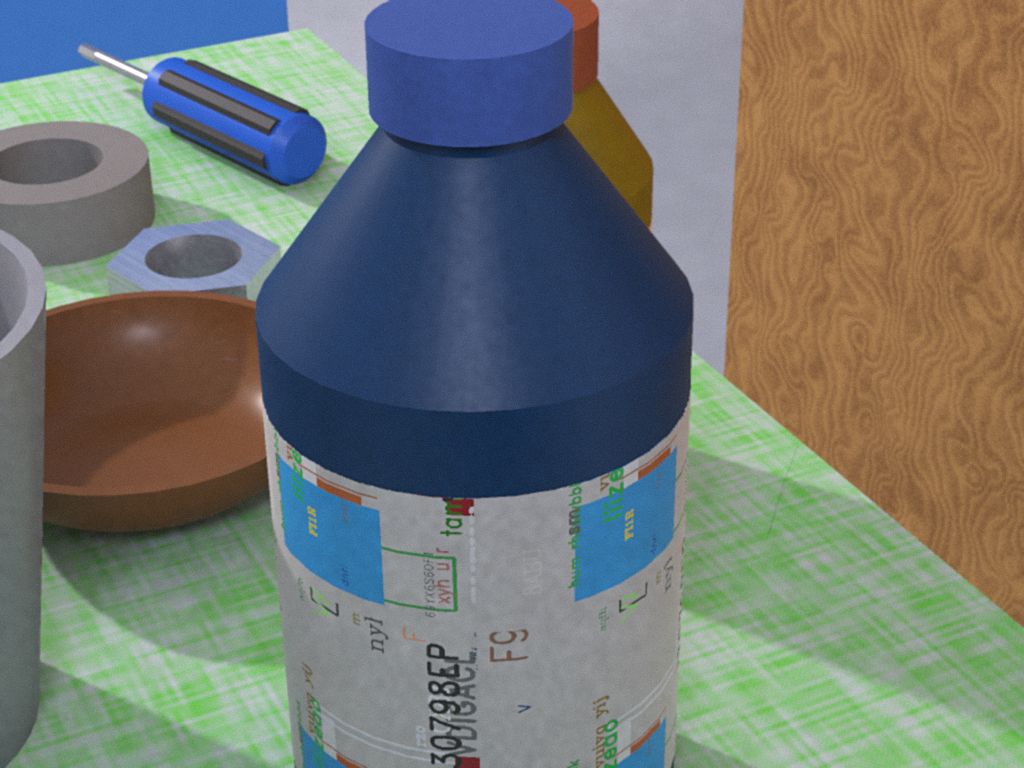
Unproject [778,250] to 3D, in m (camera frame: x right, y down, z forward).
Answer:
(0.112, -0.056, 0.815)

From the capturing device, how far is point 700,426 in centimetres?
46.3

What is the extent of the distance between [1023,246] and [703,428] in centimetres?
25.3

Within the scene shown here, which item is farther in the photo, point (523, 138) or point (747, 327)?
point (747, 327)

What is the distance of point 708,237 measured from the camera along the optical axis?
7.136ft

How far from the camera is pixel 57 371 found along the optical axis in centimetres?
46.4

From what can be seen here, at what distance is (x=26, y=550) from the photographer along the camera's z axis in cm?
34.4

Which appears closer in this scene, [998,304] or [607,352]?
[607,352]

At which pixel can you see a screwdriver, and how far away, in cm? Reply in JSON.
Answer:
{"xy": [227, 116], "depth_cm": 58.1}

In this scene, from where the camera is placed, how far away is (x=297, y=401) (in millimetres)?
286

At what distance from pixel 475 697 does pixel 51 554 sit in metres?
0.154

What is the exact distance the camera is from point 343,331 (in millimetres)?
279

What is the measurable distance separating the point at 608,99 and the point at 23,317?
13.4 cm

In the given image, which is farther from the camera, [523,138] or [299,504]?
[299,504]

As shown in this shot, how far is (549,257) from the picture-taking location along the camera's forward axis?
277mm

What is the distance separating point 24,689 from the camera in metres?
0.360

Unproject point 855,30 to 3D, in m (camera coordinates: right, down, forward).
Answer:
(0.129, -0.132, 0.729)

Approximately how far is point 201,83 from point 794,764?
320mm
